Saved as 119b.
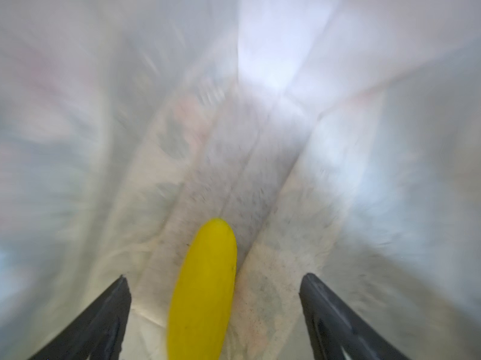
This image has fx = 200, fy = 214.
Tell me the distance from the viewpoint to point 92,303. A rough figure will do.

Approximately 3 in.

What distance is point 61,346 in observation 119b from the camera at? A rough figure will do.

I'd estimate 2 in.

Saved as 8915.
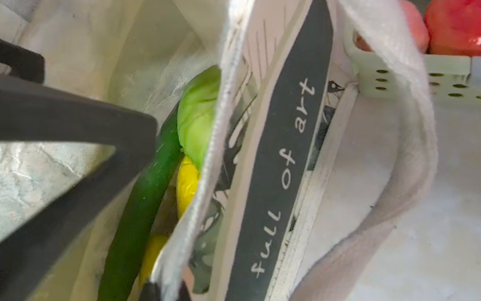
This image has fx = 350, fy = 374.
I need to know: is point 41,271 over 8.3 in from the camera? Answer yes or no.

no

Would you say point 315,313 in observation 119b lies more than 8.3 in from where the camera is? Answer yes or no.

no

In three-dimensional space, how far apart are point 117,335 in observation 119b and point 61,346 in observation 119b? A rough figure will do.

It comes to 1 in.

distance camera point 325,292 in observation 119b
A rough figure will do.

About 3 in from the camera.

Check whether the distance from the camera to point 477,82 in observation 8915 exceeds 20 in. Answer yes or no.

no

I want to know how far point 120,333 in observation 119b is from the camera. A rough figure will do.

3 in.

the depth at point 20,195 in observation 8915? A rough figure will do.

7 in from the camera.

